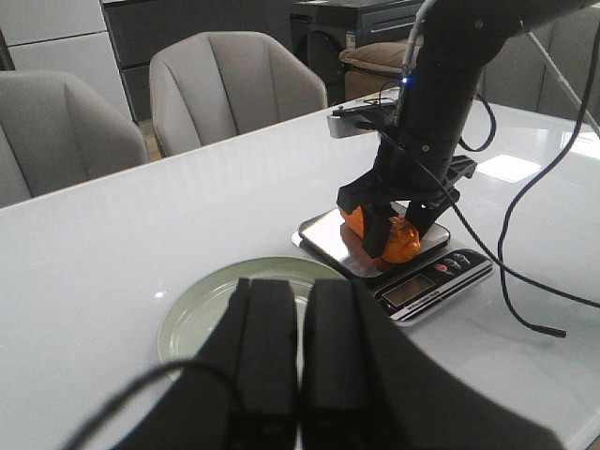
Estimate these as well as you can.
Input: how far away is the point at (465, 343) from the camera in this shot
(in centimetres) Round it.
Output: ~43 cm.
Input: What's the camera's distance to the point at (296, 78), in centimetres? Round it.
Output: ~125 cm.
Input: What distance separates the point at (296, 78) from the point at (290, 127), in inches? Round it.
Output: ~12 in.
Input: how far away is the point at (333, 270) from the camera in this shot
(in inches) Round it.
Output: ~19 in.
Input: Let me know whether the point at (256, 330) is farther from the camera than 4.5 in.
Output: No.
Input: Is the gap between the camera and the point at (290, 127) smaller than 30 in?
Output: No.
